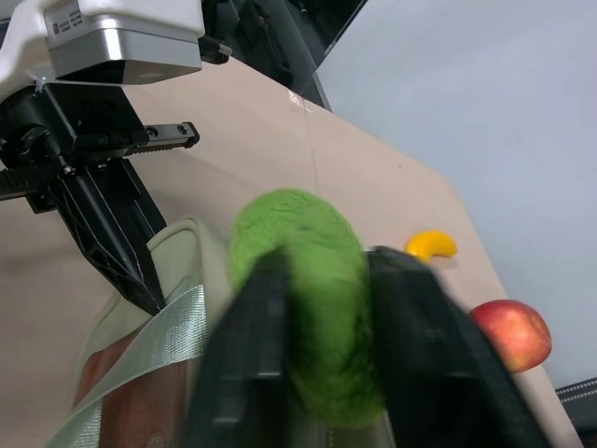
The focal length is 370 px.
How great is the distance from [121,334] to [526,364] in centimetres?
41.0

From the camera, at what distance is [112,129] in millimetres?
163

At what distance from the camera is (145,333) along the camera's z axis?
0.131 meters

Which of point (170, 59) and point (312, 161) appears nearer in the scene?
point (170, 59)

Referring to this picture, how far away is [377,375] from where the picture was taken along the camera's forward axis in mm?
77

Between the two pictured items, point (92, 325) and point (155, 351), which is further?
point (92, 325)

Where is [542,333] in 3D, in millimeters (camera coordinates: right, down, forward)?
(273, 122, 404)

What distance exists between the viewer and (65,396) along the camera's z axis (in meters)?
0.195

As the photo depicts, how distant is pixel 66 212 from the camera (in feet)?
0.520

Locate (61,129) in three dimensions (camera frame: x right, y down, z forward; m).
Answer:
(-0.093, -0.037, 0.146)

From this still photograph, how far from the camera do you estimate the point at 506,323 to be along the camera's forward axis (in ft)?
1.336

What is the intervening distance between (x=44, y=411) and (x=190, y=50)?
190mm

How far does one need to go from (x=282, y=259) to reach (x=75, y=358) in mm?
185

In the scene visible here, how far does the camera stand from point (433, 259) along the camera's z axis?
511 mm

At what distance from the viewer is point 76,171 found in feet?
0.508

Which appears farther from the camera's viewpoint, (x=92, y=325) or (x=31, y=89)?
(x=92, y=325)

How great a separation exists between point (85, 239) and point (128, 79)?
0.227 ft

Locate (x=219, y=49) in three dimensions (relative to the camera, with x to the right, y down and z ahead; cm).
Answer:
(-3.7, -8.6, 18.2)

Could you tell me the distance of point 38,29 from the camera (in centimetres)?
12.1

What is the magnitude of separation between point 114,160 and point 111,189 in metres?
0.016

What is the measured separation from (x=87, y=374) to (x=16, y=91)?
0.436 feet

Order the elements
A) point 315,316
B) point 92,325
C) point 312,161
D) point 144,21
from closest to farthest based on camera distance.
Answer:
point 315,316 < point 144,21 < point 92,325 < point 312,161

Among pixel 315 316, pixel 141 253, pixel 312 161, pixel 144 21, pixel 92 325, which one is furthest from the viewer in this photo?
pixel 312 161
